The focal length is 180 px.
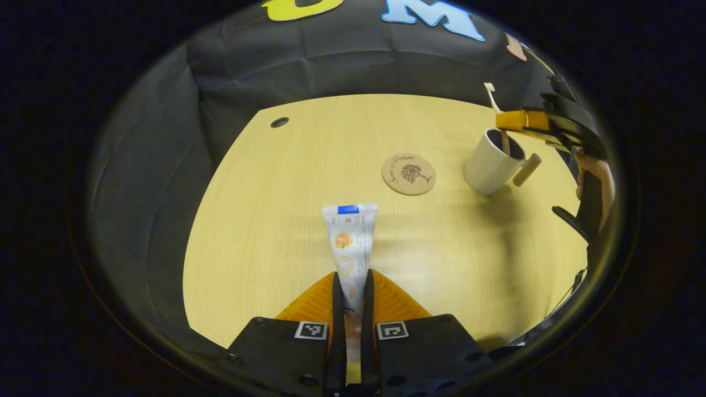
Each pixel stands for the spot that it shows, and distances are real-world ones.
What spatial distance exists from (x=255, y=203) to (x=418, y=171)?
0.284 metres

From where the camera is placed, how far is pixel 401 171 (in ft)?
0.907

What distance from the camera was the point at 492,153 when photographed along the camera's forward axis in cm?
18.2

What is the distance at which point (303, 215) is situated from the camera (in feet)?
0.824

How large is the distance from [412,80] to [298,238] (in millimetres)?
716

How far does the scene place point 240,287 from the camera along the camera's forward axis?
0.621 ft

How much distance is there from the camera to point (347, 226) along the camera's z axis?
14.3cm

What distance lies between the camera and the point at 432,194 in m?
0.252

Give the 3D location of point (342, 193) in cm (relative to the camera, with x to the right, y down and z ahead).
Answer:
(-1.5, -1.5, 26.8)

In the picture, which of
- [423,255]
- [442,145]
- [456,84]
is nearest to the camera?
[423,255]

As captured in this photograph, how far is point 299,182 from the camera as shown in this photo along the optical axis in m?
0.288

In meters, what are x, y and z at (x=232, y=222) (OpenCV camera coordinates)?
(-0.207, 0.040, 0.252)

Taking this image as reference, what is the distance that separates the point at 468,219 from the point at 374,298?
20.7 cm

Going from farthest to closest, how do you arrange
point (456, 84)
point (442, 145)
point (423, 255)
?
point (456, 84) → point (442, 145) → point (423, 255)

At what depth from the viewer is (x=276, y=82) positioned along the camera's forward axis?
0.526 metres

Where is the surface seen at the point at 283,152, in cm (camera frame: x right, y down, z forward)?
(-14.4, -11.8, 33.7)

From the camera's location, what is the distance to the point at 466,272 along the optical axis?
180 millimetres

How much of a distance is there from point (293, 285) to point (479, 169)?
33.1 centimetres

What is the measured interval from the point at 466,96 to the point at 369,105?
0.470 metres

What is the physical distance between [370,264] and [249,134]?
0.479 meters

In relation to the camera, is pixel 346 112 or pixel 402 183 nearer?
pixel 402 183

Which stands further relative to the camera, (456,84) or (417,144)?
(456,84)

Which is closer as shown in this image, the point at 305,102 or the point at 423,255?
the point at 423,255
